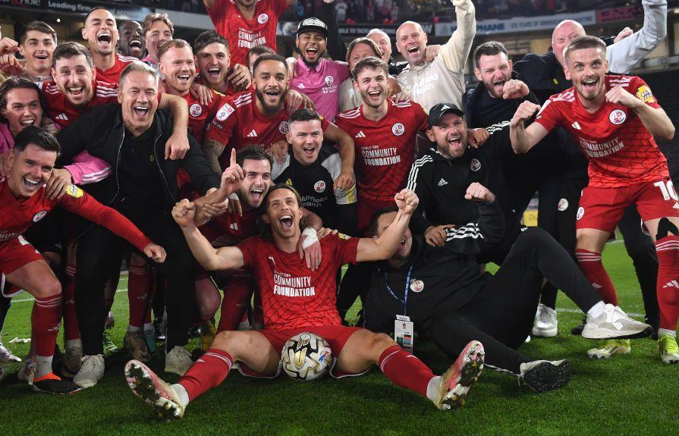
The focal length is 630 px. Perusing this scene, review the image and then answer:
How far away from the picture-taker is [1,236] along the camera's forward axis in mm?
4001

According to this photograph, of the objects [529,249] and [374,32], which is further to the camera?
[374,32]

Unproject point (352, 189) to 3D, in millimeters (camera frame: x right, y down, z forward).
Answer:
(96, -210, 4739)

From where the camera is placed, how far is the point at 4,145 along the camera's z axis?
4244 mm

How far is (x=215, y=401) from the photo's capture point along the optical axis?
3.63 metres

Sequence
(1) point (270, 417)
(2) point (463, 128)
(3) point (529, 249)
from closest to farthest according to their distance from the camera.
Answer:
(1) point (270, 417) < (3) point (529, 249) < (2) point (463, 128)

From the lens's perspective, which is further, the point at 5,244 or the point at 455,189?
the point at 455,189

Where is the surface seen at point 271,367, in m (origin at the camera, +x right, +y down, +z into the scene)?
(-0.42, 0.92, 3.91)

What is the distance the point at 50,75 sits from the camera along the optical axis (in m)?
5.01

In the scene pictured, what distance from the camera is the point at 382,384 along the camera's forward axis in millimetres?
3884

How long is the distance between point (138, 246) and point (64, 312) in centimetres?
94

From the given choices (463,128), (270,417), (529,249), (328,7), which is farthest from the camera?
(328,7)

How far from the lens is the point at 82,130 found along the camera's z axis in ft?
13.9

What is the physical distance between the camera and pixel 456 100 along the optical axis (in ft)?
19.2

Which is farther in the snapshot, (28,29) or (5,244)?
(28,29)

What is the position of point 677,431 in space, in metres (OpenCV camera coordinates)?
(1.51, 0.96, 2.91)

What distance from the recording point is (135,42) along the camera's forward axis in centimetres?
663

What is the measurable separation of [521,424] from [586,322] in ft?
3.14

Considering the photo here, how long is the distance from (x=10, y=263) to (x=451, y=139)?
3.17m

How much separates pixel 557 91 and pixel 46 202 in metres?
4.31

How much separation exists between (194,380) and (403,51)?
12.9 ft

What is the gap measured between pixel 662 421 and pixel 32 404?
340cm

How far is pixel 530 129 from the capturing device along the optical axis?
15.5 ft
